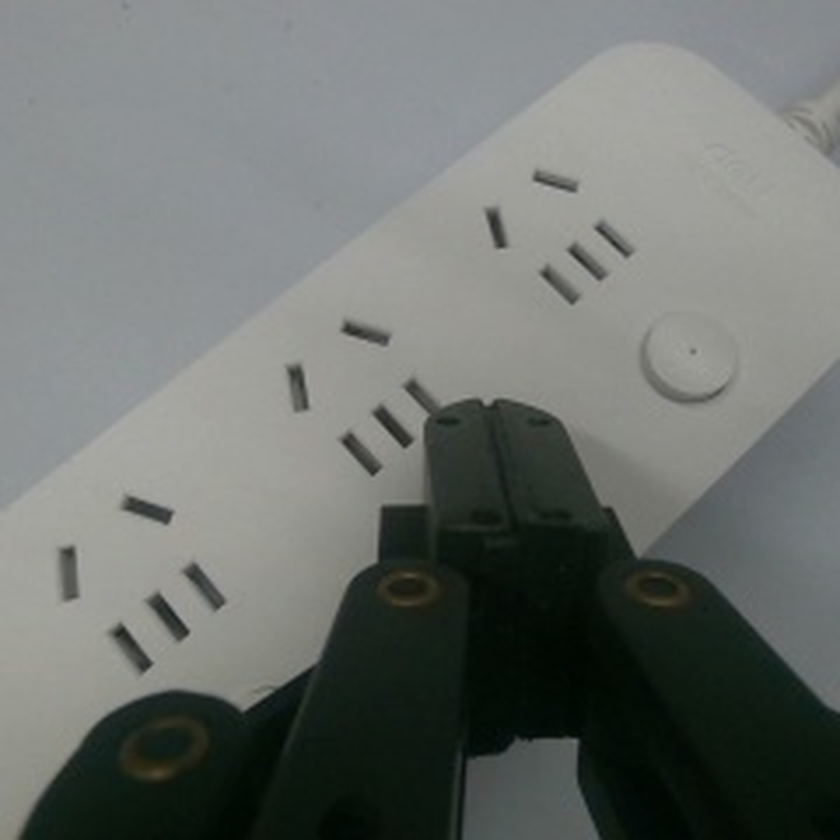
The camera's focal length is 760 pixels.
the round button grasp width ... 1.5 cm.
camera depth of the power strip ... 11.1 cm.
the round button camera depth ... 11.6 cm.
